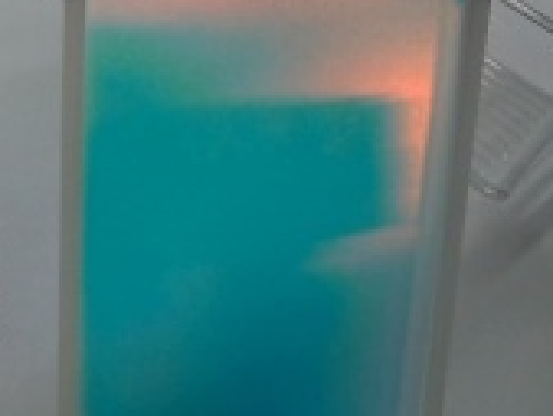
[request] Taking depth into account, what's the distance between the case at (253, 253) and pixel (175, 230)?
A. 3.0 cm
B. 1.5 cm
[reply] B.
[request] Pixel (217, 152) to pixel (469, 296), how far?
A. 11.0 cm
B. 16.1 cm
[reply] B.
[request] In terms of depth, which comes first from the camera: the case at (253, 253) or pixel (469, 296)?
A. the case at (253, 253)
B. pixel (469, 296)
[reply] A.
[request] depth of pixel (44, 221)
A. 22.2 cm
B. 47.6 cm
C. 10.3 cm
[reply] A.
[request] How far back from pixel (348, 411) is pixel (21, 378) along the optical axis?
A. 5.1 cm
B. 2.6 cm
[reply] A.
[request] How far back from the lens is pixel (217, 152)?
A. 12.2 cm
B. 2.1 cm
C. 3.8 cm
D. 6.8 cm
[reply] A.
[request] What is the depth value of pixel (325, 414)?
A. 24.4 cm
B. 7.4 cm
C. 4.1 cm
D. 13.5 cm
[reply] D.
